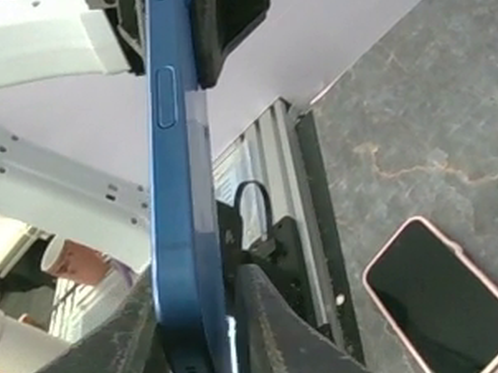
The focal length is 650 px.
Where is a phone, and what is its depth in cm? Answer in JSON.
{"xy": [460, 329], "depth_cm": 44.5}
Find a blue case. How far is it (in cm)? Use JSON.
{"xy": [187, 243], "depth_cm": 11.1}
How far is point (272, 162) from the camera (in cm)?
78.2
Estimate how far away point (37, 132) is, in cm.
87.7
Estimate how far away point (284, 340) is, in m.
0.096
